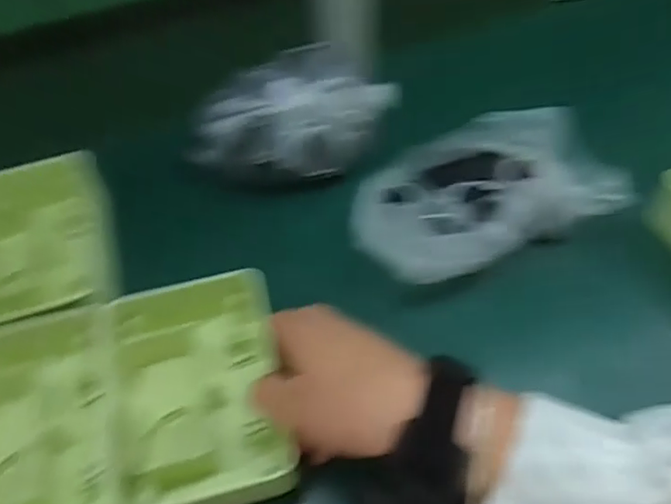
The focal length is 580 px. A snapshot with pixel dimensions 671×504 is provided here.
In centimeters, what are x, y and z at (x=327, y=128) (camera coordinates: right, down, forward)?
(-0.7, -10.0, 47.0)

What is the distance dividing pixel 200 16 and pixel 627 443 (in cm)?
57.3

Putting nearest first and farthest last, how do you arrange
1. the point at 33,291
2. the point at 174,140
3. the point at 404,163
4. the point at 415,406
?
the point at 415,406, the point at 33,291, the point at 404,163, the point at 174,140

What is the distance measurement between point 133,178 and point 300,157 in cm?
19.3

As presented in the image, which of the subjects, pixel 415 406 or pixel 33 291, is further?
pixel 33 291

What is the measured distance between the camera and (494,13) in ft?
2.342

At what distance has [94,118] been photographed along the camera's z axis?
544 millimetres

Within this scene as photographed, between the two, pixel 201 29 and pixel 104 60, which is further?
pixel 201 29

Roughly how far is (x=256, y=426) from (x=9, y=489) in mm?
162

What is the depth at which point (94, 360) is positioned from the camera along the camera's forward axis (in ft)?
1.251

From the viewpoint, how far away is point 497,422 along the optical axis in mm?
266

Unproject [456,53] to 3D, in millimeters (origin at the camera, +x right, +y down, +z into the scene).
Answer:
(152, -250, 732)

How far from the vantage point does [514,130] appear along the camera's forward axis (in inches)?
18.62

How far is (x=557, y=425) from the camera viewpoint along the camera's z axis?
269mm

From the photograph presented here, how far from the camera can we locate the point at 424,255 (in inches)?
15.69

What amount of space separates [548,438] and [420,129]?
0.531 m

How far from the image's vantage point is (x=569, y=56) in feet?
2.245

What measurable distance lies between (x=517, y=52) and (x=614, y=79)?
117mm

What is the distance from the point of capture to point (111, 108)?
1.806ft

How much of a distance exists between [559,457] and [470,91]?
0.563 meters

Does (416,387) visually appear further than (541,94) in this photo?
No

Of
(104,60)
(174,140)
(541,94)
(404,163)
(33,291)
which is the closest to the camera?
(33,291)

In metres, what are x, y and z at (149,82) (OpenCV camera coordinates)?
(-0.187, -0.171, 0.588)
